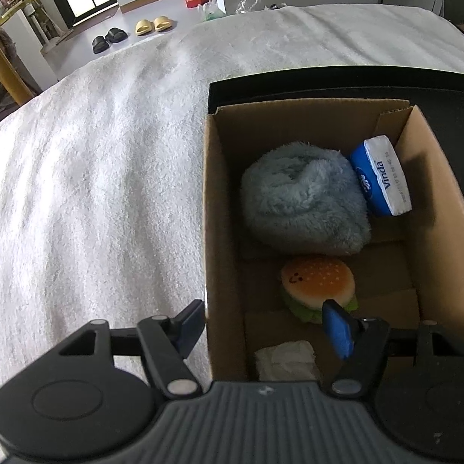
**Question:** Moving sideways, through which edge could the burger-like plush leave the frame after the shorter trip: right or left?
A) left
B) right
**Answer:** B

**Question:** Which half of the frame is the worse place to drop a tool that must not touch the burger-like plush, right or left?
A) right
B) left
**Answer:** A

